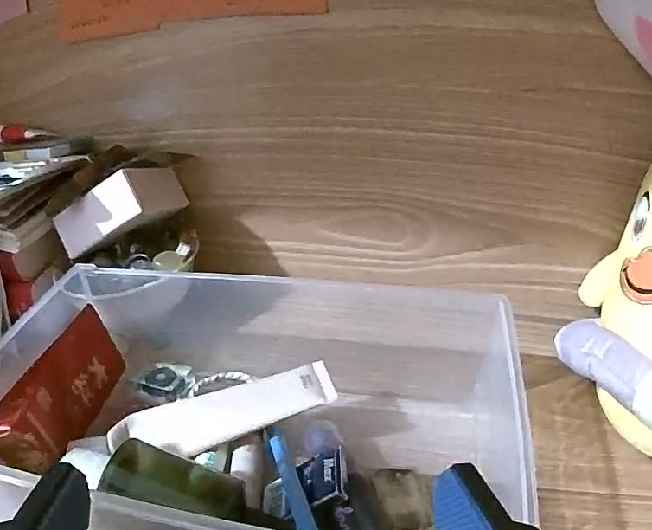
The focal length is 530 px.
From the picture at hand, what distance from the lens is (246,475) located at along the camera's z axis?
241mm

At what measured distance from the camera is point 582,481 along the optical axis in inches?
9.76

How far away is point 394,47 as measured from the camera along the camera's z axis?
320 mm

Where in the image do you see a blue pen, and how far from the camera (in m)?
(290, 475), 0.223 m

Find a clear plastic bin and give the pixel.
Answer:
(442,367)

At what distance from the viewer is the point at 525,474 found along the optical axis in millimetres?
170

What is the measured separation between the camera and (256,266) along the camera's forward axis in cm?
41.7

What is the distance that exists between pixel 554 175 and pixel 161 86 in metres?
0.281

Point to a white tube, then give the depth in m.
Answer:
[226,410], 0.259 m

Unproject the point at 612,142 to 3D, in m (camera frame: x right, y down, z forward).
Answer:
(0.189, -0.085, 0.309)

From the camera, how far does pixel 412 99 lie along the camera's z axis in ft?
1.096

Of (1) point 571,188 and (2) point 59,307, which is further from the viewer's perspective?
(1) point 571,188

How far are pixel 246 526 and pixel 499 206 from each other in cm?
27.4

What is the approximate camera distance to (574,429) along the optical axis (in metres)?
0.282

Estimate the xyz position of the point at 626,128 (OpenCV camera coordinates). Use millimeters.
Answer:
(197, -93, 302)

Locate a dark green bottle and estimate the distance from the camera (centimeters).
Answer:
[174, 475], 19.8 centimeters

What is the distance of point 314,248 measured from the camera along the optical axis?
40.1 centimetres

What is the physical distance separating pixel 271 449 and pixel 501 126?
242mm

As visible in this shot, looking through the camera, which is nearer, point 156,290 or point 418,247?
point 156,290

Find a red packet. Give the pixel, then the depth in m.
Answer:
[53,402], 0.245 m

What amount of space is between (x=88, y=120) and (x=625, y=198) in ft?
1.324

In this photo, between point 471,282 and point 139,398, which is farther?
point 471,282
